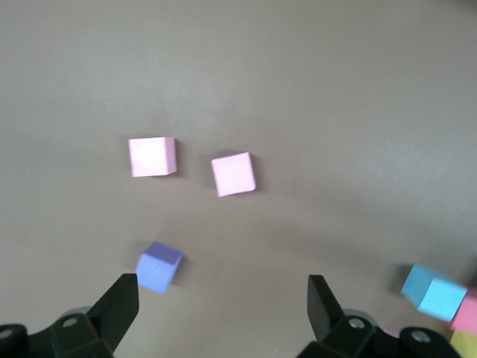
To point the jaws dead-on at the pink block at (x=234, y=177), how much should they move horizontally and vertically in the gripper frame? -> The gripper should go 0.1 centimetres to the left and 4.3 centimetres up.
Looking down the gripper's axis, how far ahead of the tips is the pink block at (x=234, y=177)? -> Something like 31.9 centimetres.
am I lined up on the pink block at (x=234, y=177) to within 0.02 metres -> No.
